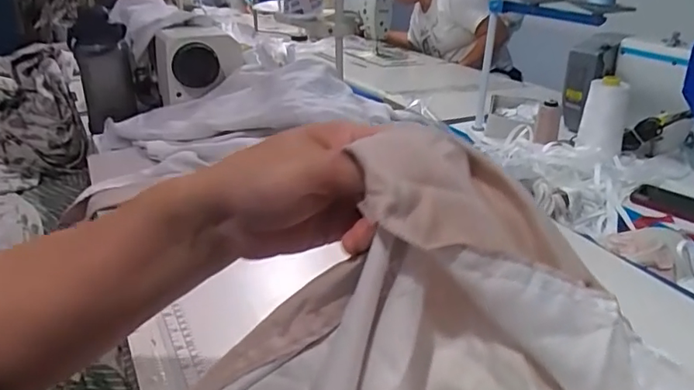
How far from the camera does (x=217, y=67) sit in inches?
42.46

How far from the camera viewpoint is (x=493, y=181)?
27.4 centimetres

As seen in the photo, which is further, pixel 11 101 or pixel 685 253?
pixel 11 101

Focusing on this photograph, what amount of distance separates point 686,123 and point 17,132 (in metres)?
1.68

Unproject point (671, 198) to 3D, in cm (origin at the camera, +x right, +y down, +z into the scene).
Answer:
(57.0, 0.8, 89.2)

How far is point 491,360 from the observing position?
257 mm

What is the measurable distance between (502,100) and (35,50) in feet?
4.17

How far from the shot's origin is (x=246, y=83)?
106.0cm

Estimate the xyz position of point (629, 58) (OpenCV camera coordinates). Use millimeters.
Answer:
(600, -289, 1071)

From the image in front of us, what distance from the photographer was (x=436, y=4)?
2139 mm

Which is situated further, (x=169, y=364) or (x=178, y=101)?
(x=178, y=101)

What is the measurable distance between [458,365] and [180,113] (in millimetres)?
864

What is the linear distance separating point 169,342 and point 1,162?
1.30m

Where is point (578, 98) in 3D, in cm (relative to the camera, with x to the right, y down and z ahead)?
(51.6, -21.5, 113.5)

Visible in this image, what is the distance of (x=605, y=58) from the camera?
1.08 meters

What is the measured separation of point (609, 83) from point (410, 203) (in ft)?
2.89

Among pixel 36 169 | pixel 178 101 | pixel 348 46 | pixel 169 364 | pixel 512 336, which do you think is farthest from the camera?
pixel 348 46

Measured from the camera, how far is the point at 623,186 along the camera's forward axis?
0.90 meters

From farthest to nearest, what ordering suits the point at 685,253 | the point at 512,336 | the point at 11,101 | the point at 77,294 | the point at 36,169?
1. the point at 11,101
2. the point at 36,169
3. the point at 685,253
4. the point at 77,294
5. the point at 512,336

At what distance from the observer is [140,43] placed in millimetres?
1160

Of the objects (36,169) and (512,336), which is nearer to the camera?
(512,336)

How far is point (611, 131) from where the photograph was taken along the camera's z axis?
38.92 inches

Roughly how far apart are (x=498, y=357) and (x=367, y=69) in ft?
5.97
